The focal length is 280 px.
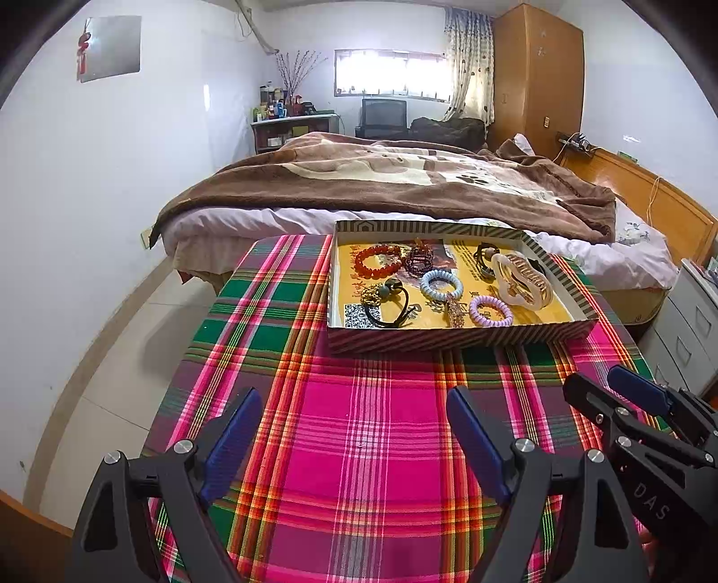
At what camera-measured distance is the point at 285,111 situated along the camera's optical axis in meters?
1.991

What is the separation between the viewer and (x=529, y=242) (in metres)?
0.386

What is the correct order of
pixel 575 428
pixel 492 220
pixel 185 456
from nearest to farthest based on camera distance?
pixel 185 456
pixel 575 428
pixel 492 220

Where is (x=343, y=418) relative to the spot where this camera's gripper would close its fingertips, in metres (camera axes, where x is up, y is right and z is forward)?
(-0.047, -0.009, 0.074)

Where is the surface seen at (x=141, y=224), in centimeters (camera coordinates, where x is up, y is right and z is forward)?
(45.3, -109.2, 103.8)

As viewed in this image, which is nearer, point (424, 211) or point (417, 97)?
point (424, 211)

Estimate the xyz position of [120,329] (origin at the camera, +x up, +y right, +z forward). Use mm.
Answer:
(-74, -1111, 945)

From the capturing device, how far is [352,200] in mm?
645

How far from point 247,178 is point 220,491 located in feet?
2.747

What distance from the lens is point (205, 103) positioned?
4.093 ft

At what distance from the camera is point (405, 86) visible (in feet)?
6.523

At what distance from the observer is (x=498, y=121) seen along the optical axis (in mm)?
1790

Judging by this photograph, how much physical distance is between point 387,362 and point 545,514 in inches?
7.78

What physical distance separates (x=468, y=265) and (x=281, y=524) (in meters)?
0.372

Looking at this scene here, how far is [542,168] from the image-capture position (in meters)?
1.213

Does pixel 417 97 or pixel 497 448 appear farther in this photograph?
pixel 417 97

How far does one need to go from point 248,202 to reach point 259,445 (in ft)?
1.987

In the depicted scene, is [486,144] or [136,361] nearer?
[136,361]

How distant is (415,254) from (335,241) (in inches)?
4.49

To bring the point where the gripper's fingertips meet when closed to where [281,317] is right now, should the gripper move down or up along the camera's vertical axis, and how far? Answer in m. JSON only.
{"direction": "up", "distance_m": 0.031}

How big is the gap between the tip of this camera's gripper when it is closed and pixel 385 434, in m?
0.089

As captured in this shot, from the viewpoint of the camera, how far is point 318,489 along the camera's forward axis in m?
0.161

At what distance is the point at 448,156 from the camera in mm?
1459

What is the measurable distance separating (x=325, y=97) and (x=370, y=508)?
9.720 ft

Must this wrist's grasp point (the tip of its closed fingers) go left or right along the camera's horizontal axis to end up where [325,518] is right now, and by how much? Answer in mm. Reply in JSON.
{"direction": "left", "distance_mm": 20}

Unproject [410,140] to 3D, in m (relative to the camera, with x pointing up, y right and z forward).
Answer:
(1.559, 0.495, 2.089)

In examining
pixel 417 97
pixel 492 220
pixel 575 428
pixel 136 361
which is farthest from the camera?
pixel 417 97
